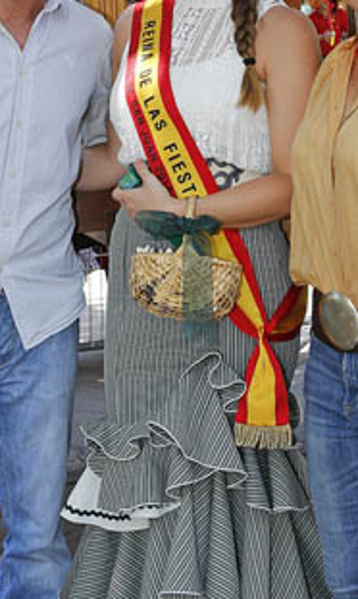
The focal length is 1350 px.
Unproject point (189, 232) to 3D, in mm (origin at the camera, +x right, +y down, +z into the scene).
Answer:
(23, -144, 2874)

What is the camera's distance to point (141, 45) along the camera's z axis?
9.83ft

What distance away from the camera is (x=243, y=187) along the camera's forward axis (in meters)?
2.85

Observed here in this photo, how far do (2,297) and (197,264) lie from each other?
0.48 metres

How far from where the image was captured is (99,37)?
3.19m

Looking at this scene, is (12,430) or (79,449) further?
(79,449)

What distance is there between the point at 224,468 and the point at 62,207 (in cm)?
72

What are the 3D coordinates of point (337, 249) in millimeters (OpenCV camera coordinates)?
(305, -96, 2588)

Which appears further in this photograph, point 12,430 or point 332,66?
point 12,430

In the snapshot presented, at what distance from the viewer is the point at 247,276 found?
295cm

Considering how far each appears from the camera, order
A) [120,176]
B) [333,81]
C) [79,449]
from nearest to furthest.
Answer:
1. [333,81]
2. [120,176]
3. [79,449]

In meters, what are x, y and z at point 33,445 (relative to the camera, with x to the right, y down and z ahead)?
(-0.34, 0.34, 3.20)

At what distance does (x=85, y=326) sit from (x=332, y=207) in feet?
14.2

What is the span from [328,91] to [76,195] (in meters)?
0.89

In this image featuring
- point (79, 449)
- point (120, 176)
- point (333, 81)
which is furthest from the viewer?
point (79, 449)

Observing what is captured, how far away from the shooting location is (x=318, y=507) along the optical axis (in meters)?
2.80

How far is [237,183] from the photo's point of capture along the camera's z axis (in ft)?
9.51

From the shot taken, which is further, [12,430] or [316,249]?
[12,430]

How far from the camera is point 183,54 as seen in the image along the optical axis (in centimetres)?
292

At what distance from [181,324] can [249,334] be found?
6.0 inches

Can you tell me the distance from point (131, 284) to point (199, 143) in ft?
1.12

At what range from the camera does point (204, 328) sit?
294cm

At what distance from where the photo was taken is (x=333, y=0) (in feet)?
15.0
